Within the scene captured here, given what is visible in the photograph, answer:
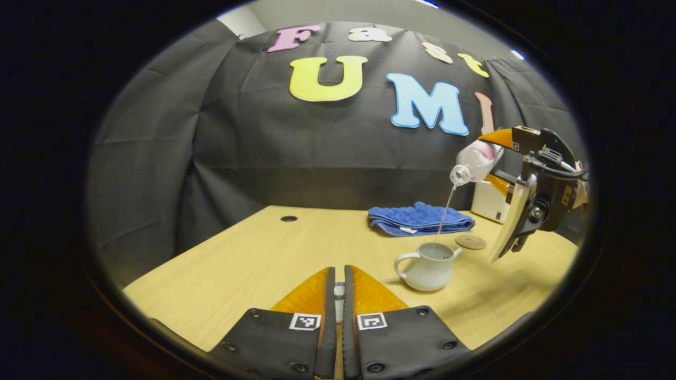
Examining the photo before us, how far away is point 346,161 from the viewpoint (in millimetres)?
621

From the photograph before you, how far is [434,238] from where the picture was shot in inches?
15.58

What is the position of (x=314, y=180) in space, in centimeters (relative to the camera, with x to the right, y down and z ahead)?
(-9.0, -5.9, 64.5)

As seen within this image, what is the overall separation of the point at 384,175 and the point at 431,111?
15.93 inches

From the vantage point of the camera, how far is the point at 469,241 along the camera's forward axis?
333 mm

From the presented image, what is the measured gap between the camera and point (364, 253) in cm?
33.5

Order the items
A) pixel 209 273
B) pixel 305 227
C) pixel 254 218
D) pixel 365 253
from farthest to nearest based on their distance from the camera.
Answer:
1. pixel 254 218
2. pixel 305 227
3. pixel 365 253
4. pixel 209 273

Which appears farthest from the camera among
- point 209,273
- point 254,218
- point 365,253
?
point 254,218

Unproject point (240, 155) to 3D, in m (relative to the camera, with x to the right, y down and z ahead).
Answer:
(-0.410, -0.183, 0.610)

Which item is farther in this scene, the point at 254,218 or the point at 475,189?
the point at 475,189

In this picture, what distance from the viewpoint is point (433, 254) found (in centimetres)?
23.1

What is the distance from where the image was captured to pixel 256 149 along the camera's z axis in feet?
1.987

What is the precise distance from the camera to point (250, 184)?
25.85 inches

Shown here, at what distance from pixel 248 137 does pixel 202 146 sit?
0.278m

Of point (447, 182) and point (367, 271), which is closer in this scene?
point (367, 271)

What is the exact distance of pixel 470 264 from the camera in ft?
0.785

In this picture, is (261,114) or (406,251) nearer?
(406,251)

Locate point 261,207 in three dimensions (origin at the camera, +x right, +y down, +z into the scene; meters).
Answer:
(-0.342, 0.069, 0.702)

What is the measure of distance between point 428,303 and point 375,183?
524 mm

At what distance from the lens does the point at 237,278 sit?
207 mm

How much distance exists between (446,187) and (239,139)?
0.920 m

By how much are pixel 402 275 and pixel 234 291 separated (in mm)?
261

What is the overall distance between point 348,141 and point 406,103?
32.3cm
